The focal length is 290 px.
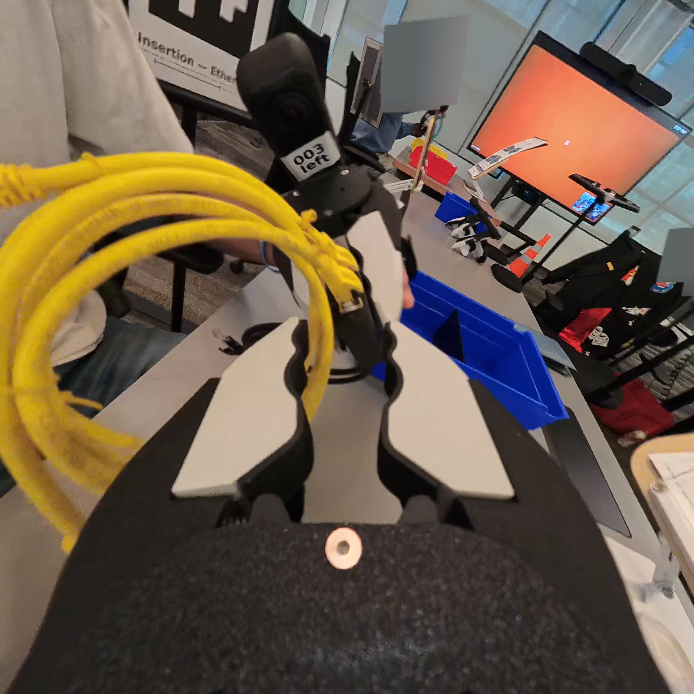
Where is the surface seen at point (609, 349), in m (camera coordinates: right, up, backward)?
(1.448, -0.015, -1.605)

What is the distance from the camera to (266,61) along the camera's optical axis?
6.14 inches

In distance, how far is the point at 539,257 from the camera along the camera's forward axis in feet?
14.792

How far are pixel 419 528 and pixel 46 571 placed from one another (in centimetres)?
27.6

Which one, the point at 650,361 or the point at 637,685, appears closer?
the point at 637,685

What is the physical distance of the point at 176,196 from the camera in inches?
3.54

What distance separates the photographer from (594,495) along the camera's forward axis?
0.464 meters

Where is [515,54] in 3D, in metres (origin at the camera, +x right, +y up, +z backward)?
(2.094, 3.633, -3.616)

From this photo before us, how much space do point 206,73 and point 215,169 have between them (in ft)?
1.894

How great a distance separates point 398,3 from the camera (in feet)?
11.730

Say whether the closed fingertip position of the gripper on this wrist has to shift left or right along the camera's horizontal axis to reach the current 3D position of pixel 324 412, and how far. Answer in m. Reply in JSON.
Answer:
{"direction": "left", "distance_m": 0.029}

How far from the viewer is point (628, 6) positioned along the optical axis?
319.4cm

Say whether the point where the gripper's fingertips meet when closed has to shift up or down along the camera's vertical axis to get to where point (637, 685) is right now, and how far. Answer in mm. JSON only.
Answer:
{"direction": "down", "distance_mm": 56}

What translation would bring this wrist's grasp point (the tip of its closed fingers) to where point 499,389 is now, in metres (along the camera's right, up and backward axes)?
(0.205, -0.068, -0.248)

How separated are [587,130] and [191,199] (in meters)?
4.212

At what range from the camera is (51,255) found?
0.076 m

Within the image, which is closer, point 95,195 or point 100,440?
point 95,195

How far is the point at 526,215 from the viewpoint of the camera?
341.4cm

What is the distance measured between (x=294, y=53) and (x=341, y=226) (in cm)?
9.5

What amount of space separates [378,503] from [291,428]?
284 mm

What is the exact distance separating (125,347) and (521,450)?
47.2cm

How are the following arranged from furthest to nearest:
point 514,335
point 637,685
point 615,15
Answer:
point 615,15, point 514,335, point 637,685

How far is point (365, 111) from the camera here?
159.7cm

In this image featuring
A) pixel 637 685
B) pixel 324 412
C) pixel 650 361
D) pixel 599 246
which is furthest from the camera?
pixel 599 246

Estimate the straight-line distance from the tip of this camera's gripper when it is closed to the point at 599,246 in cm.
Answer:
609.4

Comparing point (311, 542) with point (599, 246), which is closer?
point (311, 542)

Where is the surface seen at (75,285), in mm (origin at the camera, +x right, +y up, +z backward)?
(-73, 16, -78)
